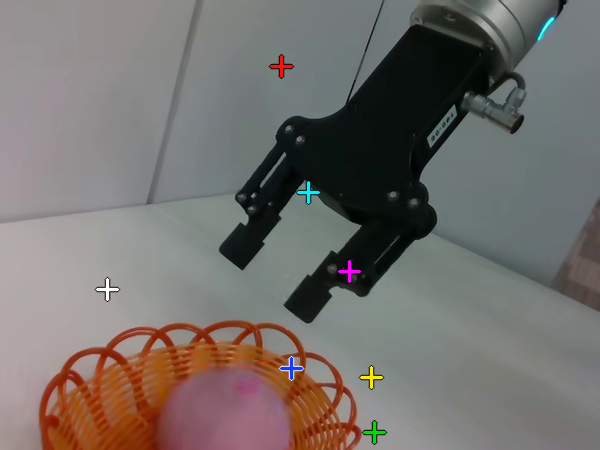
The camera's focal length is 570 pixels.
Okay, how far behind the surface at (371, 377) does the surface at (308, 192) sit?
429 mm
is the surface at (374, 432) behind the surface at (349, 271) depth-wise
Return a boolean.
true
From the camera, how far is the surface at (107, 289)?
429 mm
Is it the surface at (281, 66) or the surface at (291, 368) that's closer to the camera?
the surface at (291, 368)
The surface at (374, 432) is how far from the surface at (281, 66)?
463 mm
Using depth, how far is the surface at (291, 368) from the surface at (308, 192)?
531 mm
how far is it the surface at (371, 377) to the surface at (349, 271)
219 mm
